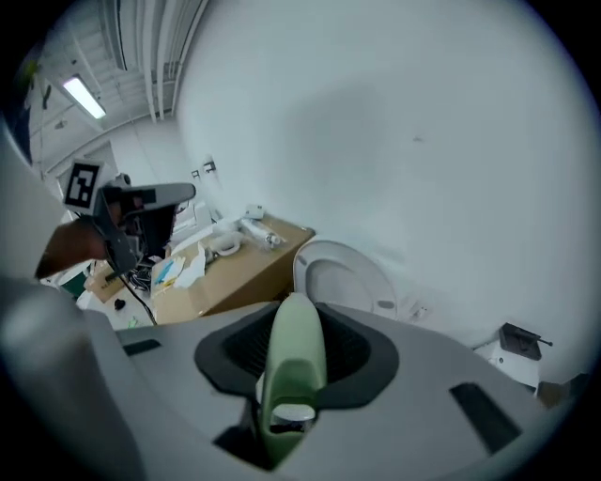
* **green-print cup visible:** No
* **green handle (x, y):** <296, 343>
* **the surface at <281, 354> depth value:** 72 millimetres
